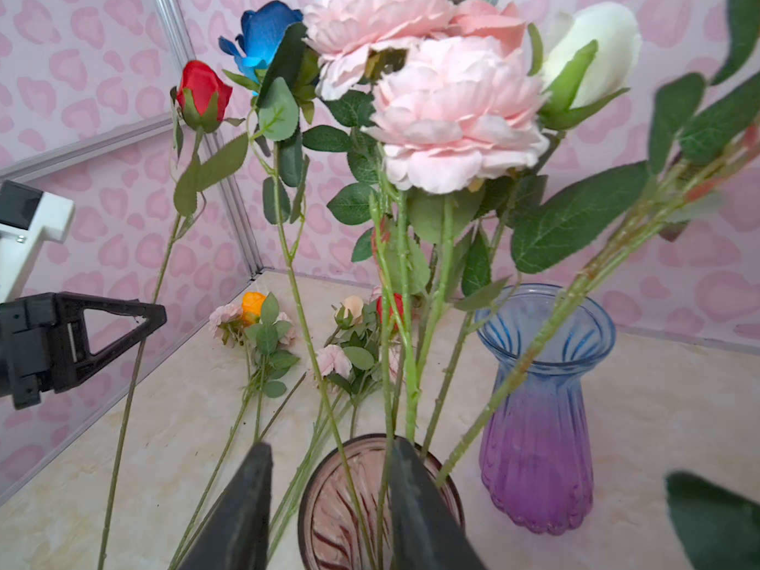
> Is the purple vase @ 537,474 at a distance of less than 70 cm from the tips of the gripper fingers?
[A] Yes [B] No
A
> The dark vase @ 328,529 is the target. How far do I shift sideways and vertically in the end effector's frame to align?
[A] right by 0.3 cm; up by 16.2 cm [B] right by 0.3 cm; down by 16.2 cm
B
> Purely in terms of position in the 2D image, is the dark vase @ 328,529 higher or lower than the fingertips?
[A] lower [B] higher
A
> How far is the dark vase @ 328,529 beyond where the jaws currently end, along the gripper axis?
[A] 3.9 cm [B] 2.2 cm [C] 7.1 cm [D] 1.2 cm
C
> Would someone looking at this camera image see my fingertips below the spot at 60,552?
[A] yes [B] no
B
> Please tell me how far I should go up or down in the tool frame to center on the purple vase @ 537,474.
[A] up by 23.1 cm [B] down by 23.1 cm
B
